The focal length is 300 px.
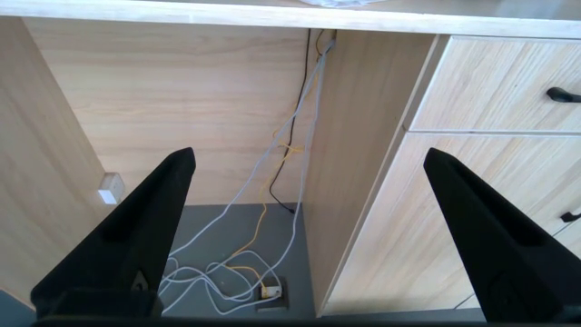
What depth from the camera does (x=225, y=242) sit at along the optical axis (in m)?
1.134

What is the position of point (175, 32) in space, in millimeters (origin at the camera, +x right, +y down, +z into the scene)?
(-292, -344, 746)

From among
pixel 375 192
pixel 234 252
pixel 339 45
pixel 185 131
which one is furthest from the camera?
pixel 234 252

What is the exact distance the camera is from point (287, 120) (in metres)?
0.959

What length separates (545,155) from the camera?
0.454 metres

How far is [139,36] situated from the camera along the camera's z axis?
2.449 feet

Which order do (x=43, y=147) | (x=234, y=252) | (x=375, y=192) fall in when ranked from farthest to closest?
(x=234, y=252) → (x=43, y=147) → (x=375, y=192)

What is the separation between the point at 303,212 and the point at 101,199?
71.7cm

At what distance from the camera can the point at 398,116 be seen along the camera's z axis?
1.319ft

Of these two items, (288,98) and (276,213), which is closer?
(288,98)

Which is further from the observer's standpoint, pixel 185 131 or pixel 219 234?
pixel 219 234

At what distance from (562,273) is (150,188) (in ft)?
0.377

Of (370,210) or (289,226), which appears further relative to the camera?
(289,226)

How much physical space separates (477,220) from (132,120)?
3.302 feet

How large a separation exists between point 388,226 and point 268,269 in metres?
0.625

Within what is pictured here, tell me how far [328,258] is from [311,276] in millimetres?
294

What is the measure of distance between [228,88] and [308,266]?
667mm

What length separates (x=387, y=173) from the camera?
1.495 feet

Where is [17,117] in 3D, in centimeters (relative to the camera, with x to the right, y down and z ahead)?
(-63.5, -12.5, 69.4)

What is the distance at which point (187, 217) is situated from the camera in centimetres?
121.0

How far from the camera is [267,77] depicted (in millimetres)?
849

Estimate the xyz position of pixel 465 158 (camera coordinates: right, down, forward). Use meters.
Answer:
(0.249, -0.019, 0.443)

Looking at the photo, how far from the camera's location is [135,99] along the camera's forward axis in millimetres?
870
